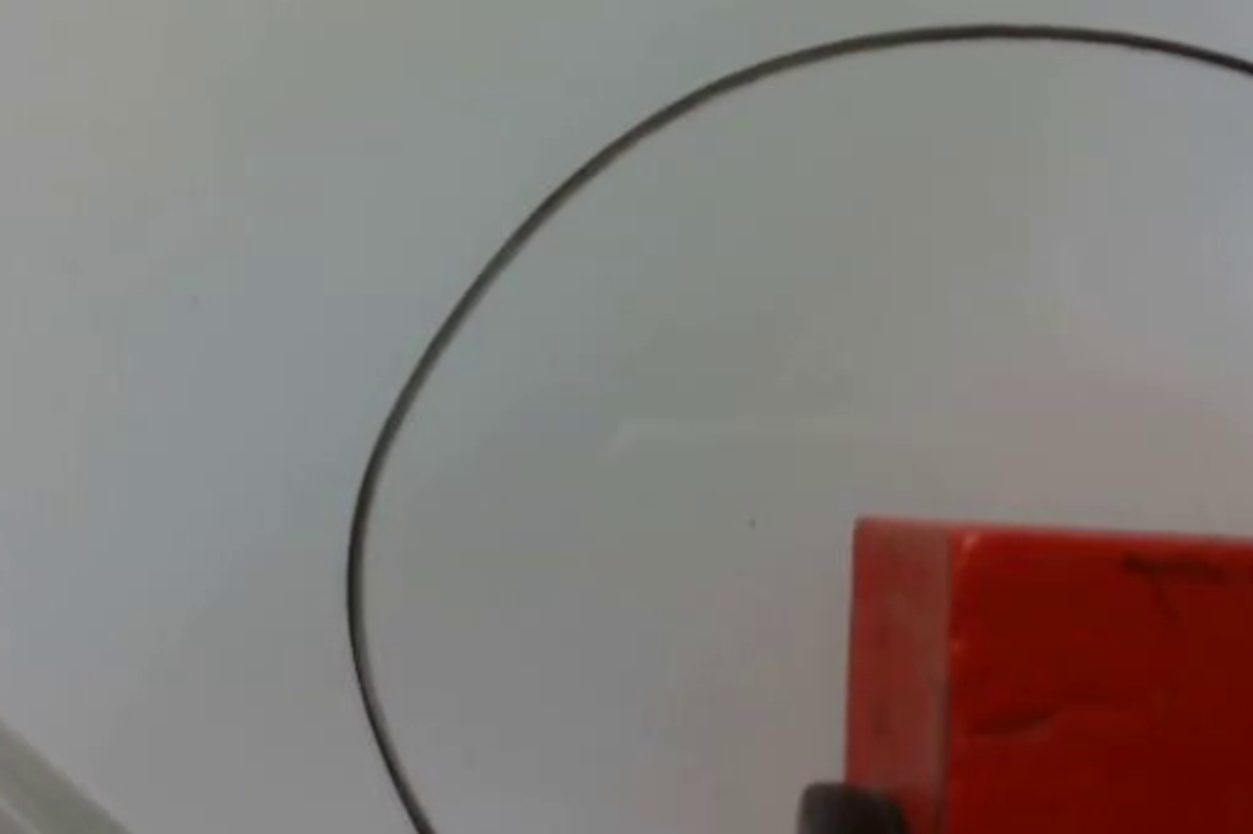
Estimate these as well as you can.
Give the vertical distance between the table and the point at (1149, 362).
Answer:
~0.0 inches.
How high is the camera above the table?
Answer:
~5.9 inches.
